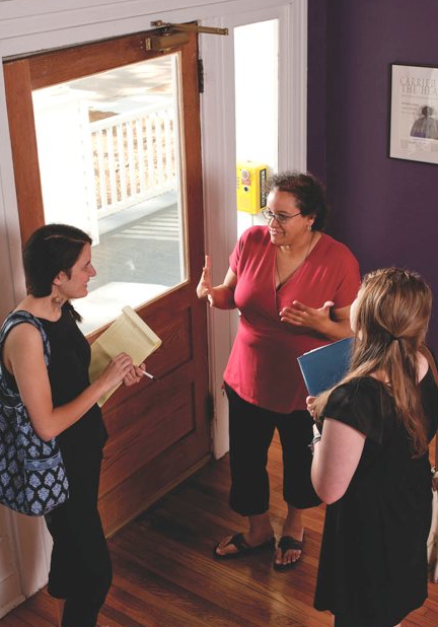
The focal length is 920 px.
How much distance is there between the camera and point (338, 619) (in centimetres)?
267

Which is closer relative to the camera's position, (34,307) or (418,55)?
(34,307)

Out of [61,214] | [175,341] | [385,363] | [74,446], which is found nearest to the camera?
[385,363]

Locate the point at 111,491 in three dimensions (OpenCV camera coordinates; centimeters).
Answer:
(-44, 73, 376)

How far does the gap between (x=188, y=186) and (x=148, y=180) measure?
0.65 ft

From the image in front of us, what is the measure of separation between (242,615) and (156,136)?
1.84m

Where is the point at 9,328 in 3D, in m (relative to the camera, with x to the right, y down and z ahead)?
(-0.58, 0.04, 2.56)

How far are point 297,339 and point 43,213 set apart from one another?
0.98 metres

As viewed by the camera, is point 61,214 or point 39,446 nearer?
point 39,446

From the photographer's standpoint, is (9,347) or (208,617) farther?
(208,617)

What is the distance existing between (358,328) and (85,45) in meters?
1.50

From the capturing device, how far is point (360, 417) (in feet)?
7.41

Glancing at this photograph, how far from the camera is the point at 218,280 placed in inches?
158

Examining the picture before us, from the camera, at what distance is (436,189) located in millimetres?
4271

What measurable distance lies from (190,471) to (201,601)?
87 centimetres

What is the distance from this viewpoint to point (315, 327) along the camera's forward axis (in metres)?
3.05

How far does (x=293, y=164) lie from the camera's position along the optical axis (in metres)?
4.41

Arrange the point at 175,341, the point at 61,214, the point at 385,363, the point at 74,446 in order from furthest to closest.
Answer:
the point at 175,341 → the point at 61,214 → the point at 74,446 → the point at 385,363

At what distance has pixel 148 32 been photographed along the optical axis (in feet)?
11.2

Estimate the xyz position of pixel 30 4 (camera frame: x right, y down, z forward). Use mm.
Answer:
(-576, -945, 2893)

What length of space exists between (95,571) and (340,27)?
2789mm

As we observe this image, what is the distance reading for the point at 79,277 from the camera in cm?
265

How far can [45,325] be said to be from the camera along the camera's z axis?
8.60 feet
